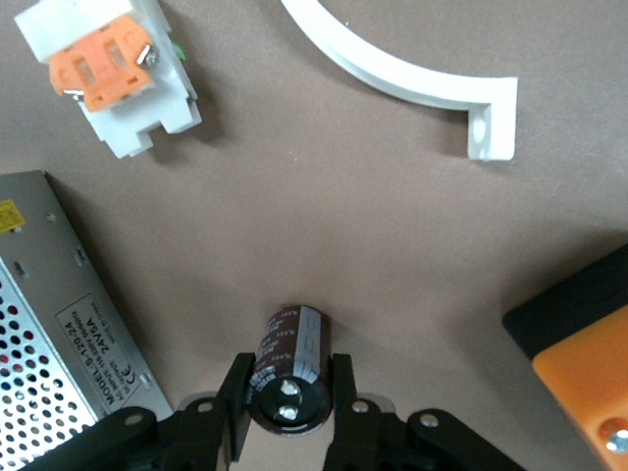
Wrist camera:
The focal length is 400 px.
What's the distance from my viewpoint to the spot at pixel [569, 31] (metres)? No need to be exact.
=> 0.14 m from the camera.
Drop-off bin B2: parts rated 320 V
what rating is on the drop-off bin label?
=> 320 V
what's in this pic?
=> A black two-finger gripper around a dark brown cylindrical capacitor, with a few other electrical and plastic parts lying on a brownish-grey surface.
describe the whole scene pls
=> Looking down at a plain brownish-grey surface, with black gripper fingers at the bottom on either side of a dark cylindrical capacitor. A perforated metal power supply is at the left edge, and a white module with an orange piece is at the upper left. A curved white bracket is at the top, and an orange and black object is cut off at the right edge.
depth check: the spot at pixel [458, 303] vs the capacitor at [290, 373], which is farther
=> That's the spot at pixel [458, 303].
